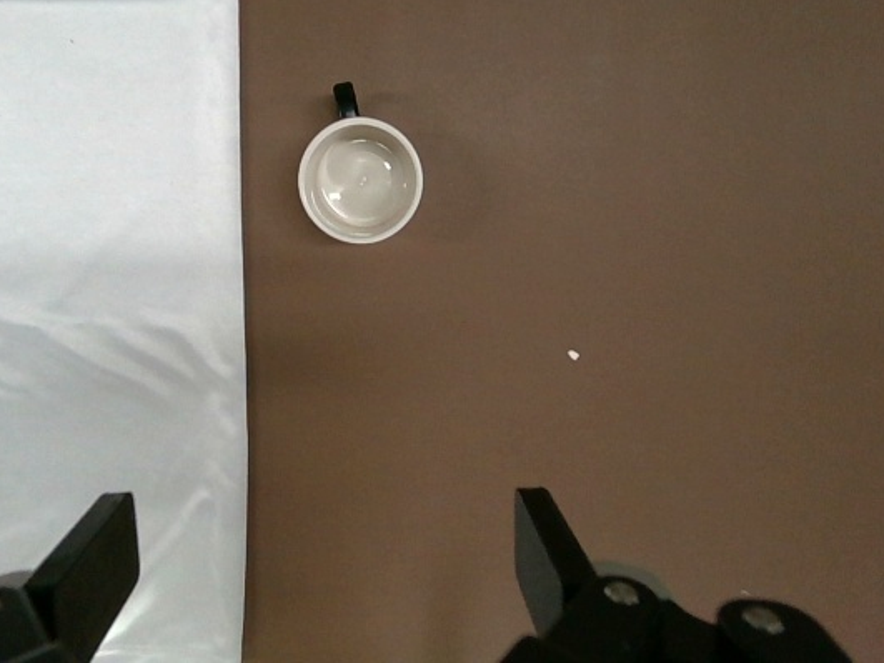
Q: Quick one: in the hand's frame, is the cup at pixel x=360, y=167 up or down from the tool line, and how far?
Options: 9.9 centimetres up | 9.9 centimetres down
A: 9.9 centimetres up
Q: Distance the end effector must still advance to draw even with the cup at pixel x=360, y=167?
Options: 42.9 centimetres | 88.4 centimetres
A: 42.9 centimetres
